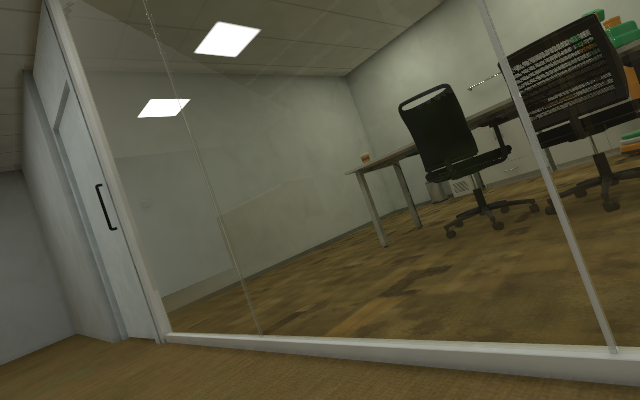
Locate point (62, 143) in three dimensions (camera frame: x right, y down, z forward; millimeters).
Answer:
(-2411, -529, 3247)

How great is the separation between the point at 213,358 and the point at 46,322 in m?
5.064

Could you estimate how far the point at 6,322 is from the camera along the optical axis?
4.878 metres

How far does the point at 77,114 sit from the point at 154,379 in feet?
7.082

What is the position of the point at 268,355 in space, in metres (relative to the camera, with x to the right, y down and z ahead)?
(-0.216, 0.653, 1.457)

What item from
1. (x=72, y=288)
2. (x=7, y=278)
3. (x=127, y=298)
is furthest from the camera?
(x=7, y=278)

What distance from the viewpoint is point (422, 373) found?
0.918 meters

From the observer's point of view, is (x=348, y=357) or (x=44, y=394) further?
(x=44, y=394)

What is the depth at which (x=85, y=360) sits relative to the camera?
283.7 centimetres

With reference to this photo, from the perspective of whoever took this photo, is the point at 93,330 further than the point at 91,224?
Yes

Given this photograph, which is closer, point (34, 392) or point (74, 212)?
point (34, 392)

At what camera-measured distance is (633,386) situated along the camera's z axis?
0.634m

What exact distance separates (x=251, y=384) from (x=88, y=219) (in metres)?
2.801

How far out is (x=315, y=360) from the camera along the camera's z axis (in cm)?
124.0

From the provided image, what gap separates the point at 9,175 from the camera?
17.404 feet

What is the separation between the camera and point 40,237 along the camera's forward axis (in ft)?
17.559

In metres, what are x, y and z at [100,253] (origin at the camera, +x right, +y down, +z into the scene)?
(-2.037, 0.496, 3.217)

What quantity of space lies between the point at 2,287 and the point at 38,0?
434.1cm

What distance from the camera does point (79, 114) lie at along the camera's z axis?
254.6 cm

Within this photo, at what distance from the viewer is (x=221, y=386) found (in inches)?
51.58

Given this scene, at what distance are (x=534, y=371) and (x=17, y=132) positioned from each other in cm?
566.5

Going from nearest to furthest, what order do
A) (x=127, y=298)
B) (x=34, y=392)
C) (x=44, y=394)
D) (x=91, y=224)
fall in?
(x=44, y=394)
(x=34, y=392)
(x=127, y=298)
(x=91, y=224)

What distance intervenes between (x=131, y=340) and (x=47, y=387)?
68.2 cm
